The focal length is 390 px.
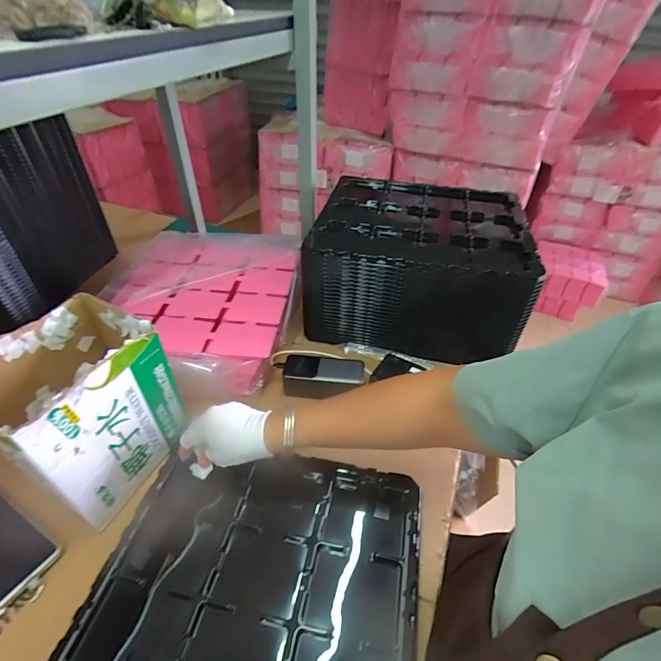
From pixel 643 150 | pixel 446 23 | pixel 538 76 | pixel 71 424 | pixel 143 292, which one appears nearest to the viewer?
pixel 71 424

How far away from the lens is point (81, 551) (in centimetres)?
45.4

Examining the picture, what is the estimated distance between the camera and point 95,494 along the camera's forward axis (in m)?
0.455

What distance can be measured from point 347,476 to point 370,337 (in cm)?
30.1

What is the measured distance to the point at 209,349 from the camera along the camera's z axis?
0.596 meters

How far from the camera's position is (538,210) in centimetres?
234.7

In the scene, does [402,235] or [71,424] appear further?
[402,235]

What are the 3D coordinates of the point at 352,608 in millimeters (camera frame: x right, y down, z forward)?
(23, 295, 410)

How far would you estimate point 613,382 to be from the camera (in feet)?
0.824

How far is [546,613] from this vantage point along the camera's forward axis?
23.5cm

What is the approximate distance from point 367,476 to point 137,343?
33.2 cm

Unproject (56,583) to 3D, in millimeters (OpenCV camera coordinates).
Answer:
(-313, 289, 435)

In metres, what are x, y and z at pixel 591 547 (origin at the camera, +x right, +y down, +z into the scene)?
(0.153, 0.128, 0.231)

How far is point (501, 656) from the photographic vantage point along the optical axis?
248 mm

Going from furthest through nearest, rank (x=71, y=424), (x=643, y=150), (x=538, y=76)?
(x=643, y=150)
(x=538, y=76)
(x=71, y=424)

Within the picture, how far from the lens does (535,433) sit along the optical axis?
29.2 centimetres

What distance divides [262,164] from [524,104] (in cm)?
120.9

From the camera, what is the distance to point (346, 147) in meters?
2.035

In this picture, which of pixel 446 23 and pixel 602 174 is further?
pixel 602 174

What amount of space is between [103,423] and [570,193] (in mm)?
2613

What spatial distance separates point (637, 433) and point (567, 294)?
2.191 meters

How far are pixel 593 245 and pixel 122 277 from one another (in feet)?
8.344

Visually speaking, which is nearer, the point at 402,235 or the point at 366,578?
the point at 366,578
